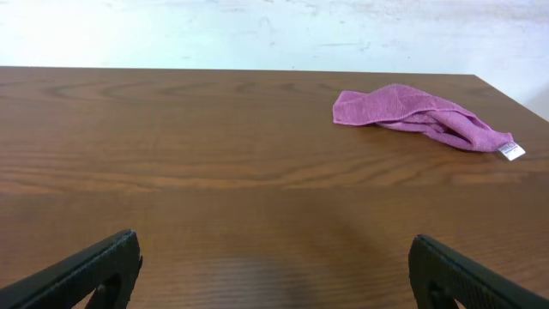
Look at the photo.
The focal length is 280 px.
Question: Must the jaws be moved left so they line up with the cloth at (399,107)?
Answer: no

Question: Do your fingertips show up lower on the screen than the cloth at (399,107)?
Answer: yes

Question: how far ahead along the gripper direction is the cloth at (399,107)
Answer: 34.4 cm

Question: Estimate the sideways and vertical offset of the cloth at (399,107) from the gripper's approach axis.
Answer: 19.2 cm right, then 4.1 cm down

